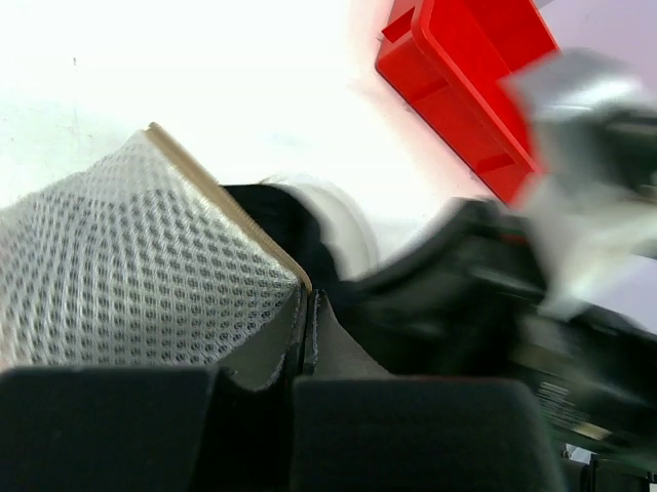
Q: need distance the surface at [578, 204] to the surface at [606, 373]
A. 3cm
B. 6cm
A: B
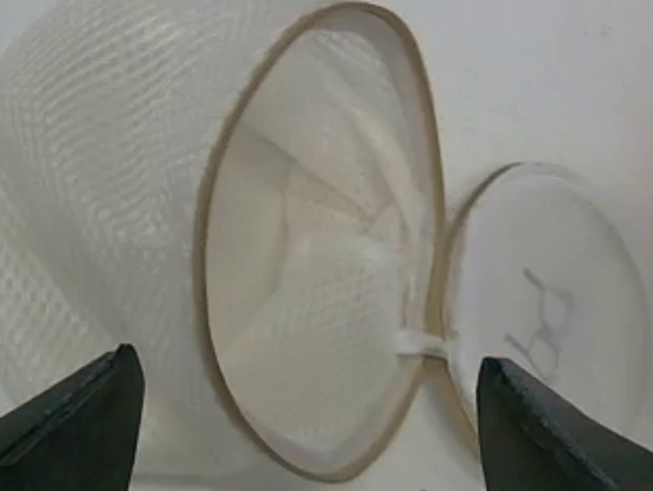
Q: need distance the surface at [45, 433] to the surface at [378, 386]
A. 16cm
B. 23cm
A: B
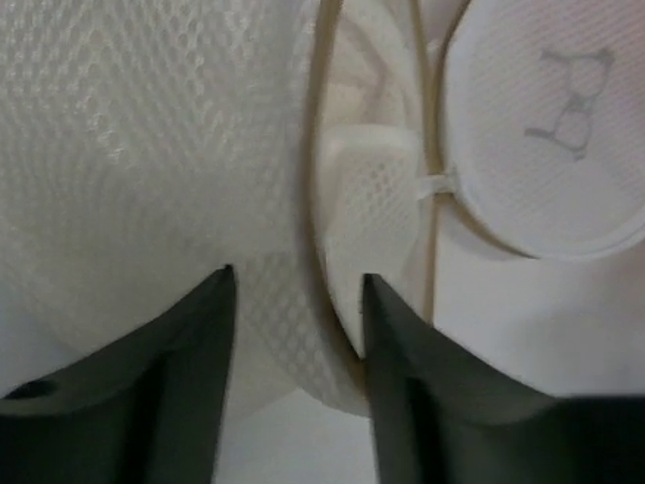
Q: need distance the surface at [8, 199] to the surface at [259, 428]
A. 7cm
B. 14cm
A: B
